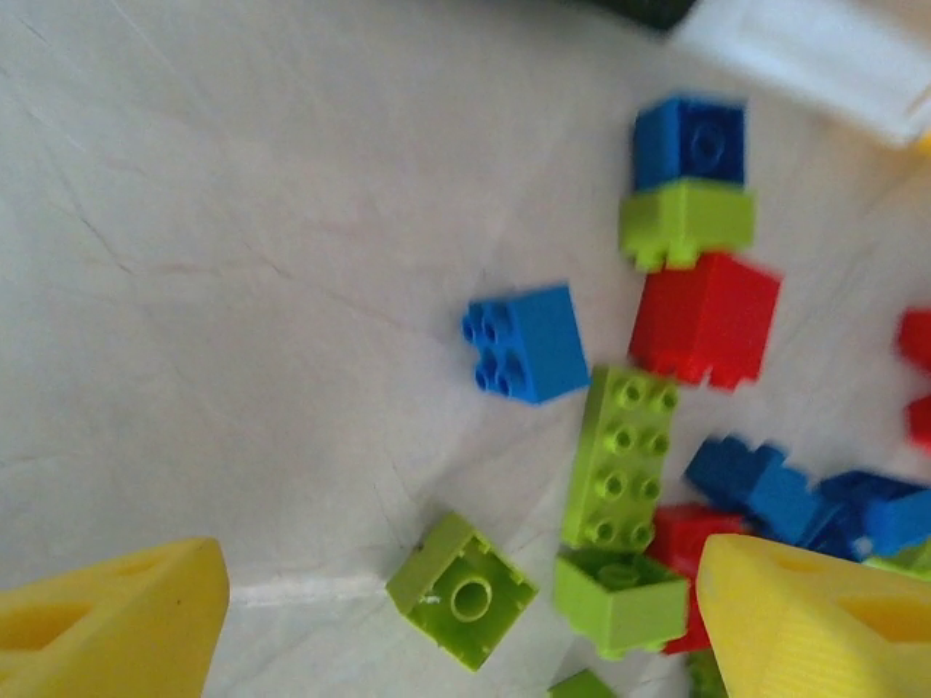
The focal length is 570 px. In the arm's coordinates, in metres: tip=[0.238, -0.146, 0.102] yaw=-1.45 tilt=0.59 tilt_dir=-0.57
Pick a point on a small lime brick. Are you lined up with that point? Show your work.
Small lime brick: at (463, 589)
Where the gripper would land: (345, 463)
Error right in the image ≈ 0.032 m
Error up in the image ≈ -0.038 m
Image right, in the arm's axes = (cos(yaw), sin(yaw)) = (cos(-1.45), sin(-1.45)) = (0.121, -0.993)
Image up, in the arm's axes = (-sin(yaw), cos(yaw)) = (0.993, 0.121)
Move = error right * image right + error up * image up = 0.032 * (0.121, -0.993) + (-0.038) * (0.993, 0.121) = (-0.034, -0.036) m
Target = tip + move = (0.238, -0.146) + (-0.034, -0.036) = (0.204, -0.182) m
Distance to move = sqrt((-0.034)^2 + (-0.036)^2) = 0.050 m
Lined up (within 0.02 m)? 0.050 >= 0.02, so no
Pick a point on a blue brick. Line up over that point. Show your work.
Blue brick: at (528, 342)
Where the gripper would land: (345, 463)
Error right in the image ≈ 0.044 m
Error up in the image ≈ 0.037 m
Image right, in the arm's axes = (cos(yaw), sin(yaw)) = (cos(-1.45), sin(-1.45)) = (0.121, -0.993)
Image up, in the arm's axes = (-sin(yaw), cos(yaw)) = (0.993, 0.121)
Move = error right * image right + error up * image up = 0.044 * (0.121, -0.993) + 0.037 * (0.993, 0.121) = (0.042, -0.039) m
Target = tip + move = (0.238, -0.146) + (0.042, -0.039) = (0.280, -0.185) m
Distance to move = sqrt(0.042^2 + (-0.039)^2) = 0.057 m
Lined up before moving (within 0.02 m)? 0.057 >= 0.02, so no
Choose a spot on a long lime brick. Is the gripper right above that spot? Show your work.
Long lime brick: at (621, 460)
Where the gripper would land: (345, 463)
Error right in the image ≈ 0.093 m
Error up in the image ≈ -0.004 m
Image right, in the arm's axes = (cos(yaw), sin(yaw)) = (cos(-1.45), sin(-1.45)) = (0.121, -0.993)
Image up, in the arm's axes = (-sin(yaw), cos(yaw)) = (0.993, 0.121)
Move = error right * image right + error up * image up = 0.093 * (0.121, -0.993) + (-0.004) * (0.993, 0.121) = (0.007, -0.093) m
Target = tip + move = (0.238, -0.146) + (0.007, -0.093) = (0.245, -0.239) m
Distance to move = sqrt(0.007^2 + (-0.093)^2) = 0.093 m
Lined up (within 0.02 m)? 0.093 >= 0.02, so no
